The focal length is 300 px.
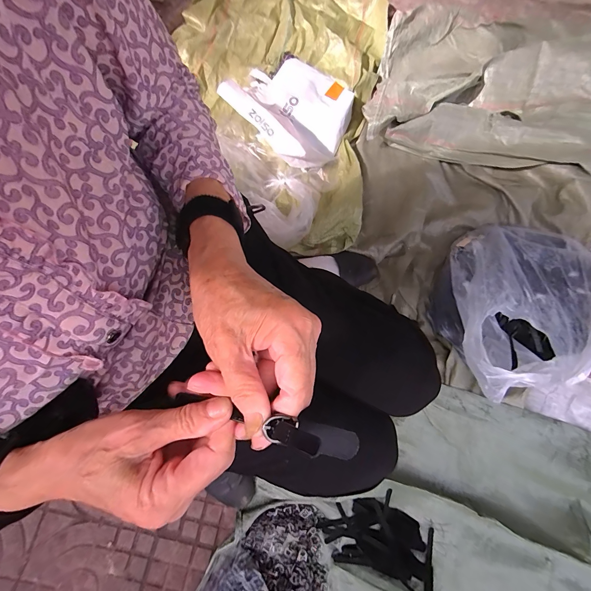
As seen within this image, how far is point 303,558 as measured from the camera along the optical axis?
0.62 meters

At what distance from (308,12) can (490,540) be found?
144.6 cm

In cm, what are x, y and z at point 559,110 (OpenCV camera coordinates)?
(69.0, -48.2, 79.1)

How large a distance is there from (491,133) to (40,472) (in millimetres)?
1076

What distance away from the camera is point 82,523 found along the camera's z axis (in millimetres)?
641

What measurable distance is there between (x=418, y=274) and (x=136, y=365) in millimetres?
687

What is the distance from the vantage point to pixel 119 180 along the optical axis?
208mm

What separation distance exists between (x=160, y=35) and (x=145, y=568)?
880mm

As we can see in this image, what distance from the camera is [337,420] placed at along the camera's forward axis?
38.0 centimetres

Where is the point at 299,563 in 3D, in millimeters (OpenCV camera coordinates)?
(9, 547, 618)

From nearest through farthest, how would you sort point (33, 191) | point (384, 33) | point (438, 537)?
point (33, 191) < point (438, 537) < point (384, 33)

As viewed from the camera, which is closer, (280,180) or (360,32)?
(280,180)

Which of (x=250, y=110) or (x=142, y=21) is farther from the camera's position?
(x=250, y=110)

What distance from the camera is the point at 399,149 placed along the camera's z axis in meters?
0.85

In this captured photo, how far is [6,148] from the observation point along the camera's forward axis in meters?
0.15

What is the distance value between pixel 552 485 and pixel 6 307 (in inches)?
36.10

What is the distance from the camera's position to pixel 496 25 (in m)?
0.95

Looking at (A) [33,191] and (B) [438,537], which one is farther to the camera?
(B) [438,537]

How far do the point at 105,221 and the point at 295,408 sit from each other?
18.0cm

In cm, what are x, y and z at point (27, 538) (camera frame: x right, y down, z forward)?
(-55.7, 50.5, 62.9)

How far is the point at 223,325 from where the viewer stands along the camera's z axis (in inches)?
7.49

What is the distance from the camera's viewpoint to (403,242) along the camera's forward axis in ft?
2.52

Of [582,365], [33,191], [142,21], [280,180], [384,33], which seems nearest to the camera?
[33,191]
